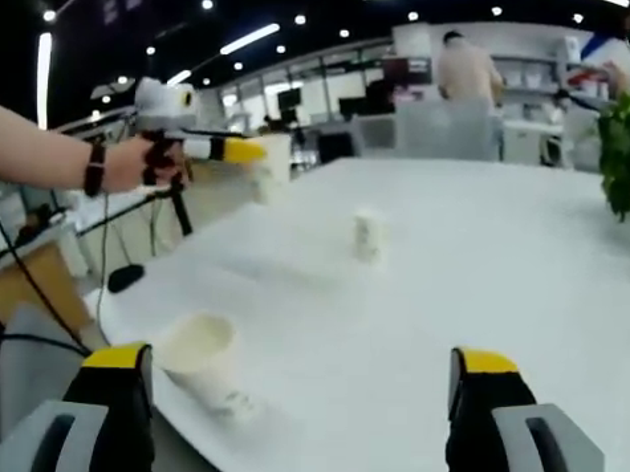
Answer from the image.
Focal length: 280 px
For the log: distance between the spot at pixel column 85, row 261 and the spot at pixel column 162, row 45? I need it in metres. about 3.96 m
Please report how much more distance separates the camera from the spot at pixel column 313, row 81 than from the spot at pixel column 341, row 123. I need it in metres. about 0.91 m
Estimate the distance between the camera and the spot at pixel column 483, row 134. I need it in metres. about 0.94 m
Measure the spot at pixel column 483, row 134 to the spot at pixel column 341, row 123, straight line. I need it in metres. about 3.58 m
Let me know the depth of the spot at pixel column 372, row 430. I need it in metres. about 0.20 m
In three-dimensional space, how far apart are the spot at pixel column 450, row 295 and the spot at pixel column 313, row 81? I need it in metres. about 5.79 m
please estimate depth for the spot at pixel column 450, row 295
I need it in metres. about 0.35 m
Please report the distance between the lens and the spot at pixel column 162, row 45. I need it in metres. about 3.39 m
